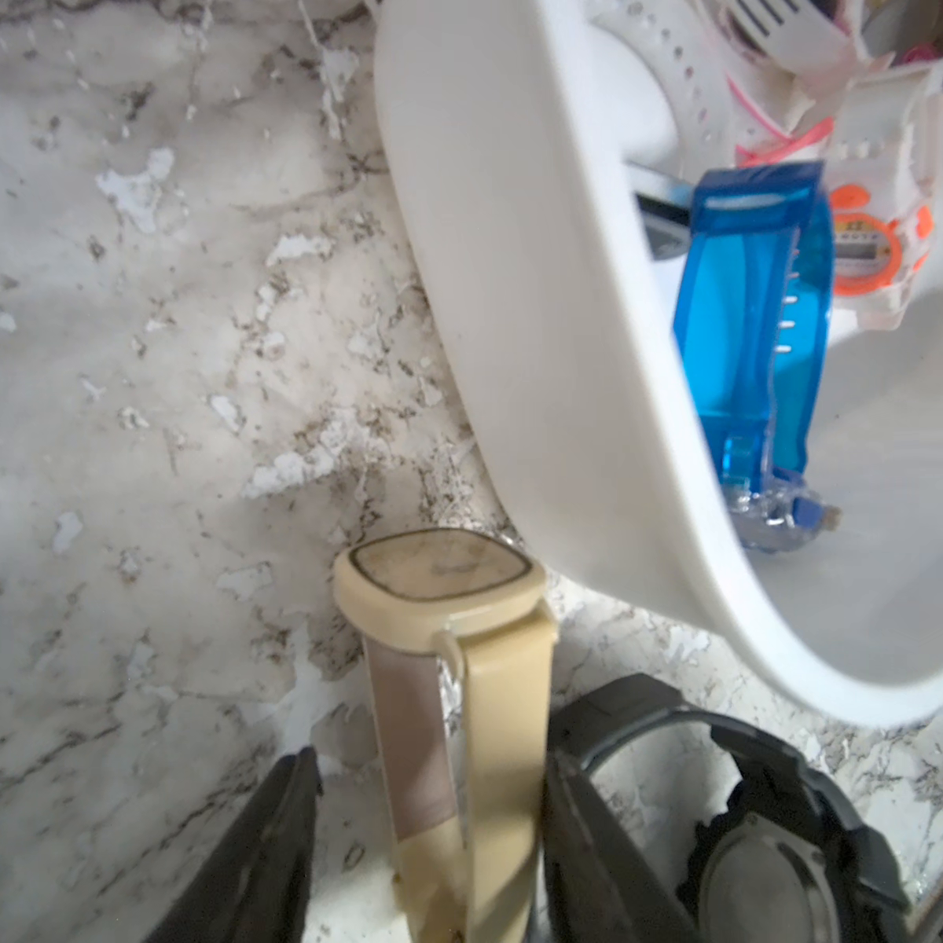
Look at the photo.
1. Distance and direction, both horizontal and vertical, from the gripper's aim to the beige watch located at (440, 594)?
1) right 0.00 meters, up 0.04 meters
2) right 0.00 meters, down 0.04 meters
1
